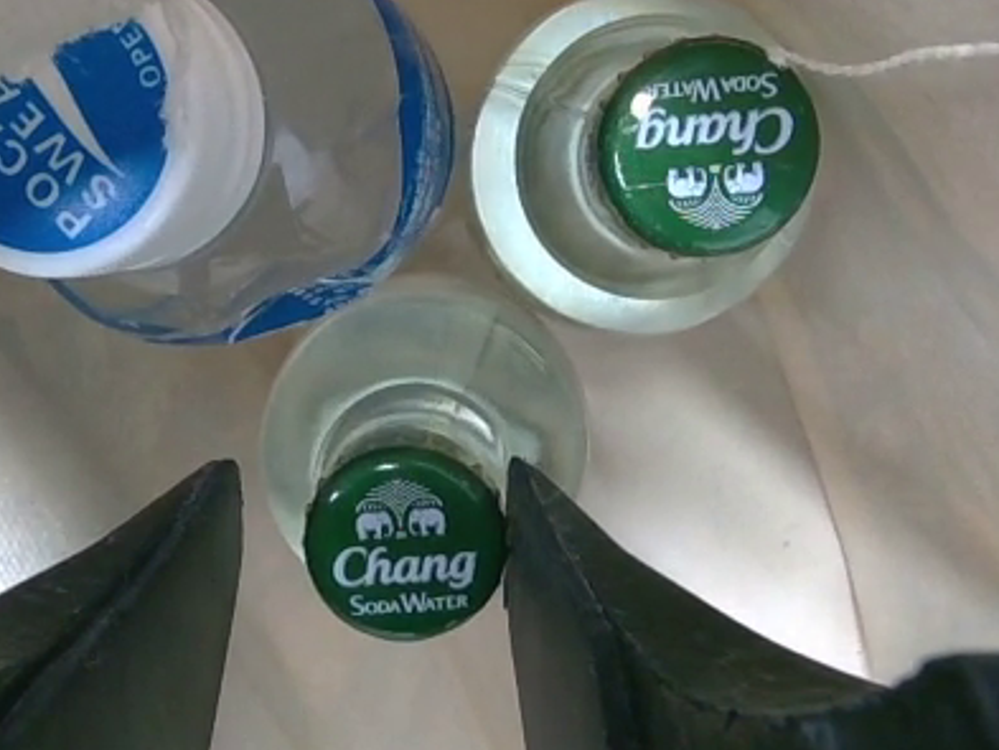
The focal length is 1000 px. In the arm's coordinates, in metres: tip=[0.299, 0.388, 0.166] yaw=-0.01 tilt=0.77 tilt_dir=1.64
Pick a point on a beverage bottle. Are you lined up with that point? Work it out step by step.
Beverage bottle: pixel (402, 405)
Going straight down, the gripper lands at: (368, 487)
Offset right in the image ≈ 0.005 m
Offset up in the image ≈ 0.012 m
Image right, in the arm's axes = (cos(yaw), sin(yaw)) = (cos(-0.01), sin(-0.01)) = (1.000, -0.010)
Image up, in the arm's axes = (-sin(yaw), cos(yaw)) = (0.010, 1.000)
Move = offset right · image right + offset up · image up = 0.005 · (1.000, -0.010) + 0.012 · (0.010, 1.000) = (0.005, 0.012) m
New position = tip + move = (0.299, 0.388) + (0.005, 0.012) = (0.304, 0.400) m
Length of the move = √(0.005² + 0.012²) = 0.013 m
Lined up (within 0.02 m)? 0.013 < 0.02, so yes
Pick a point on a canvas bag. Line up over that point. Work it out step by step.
Canvas bag: pixel (929, 451)
Going straight down, the gripper lands at: (368, 487)
Offset right in the image ≈ 0.120 m
Offset up in the image ≈ -0.010 m, after correcting for the viewing angle (in raw pixels, the point is above the landing spot)
Image right, in the arm's axes = (cos(yaw), sin(yaw)) = (cos(-0.01), sin(-0.01)) = (1.000, -0.010)
Image up, in the arm's axes = (-sin(yaw), cos(yaw)) = (0.010, 1.000)
Move = offset right · image right + offset up · image up = 0.120 · (1.000, -0.010) + (-0.010) · (0.010, 1.000) = (0.120, -0.011) m
New position = tip + move = (0.299, 0.388) + (0.120, -0.011) = (0.419, 0.377) m
Length of the move = √(0.120² + (-0.011)²) = 0.121 m
Lined up to begin with (within 0.02 m)? 0.121 ≥ 0.02, so no
